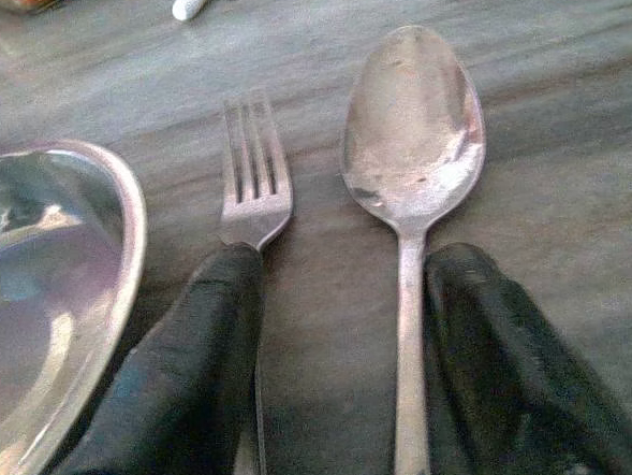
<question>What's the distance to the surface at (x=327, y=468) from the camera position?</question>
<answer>It's about 8.3 cm away.</answer>
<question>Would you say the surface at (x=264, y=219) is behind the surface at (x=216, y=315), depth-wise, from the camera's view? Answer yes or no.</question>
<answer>yes</answer>
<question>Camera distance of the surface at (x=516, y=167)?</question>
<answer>The camera is 11.5 cm from the surface at (x=516, y=167).</answer>
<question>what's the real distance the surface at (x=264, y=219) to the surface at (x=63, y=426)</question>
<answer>Approximately 7.2 cm.</answer>
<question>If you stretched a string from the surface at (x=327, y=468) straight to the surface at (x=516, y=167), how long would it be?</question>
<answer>I'd say 8.6 cm.</answer>
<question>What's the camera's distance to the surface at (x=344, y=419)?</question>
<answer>The depth is 8.8 cm.</answer>
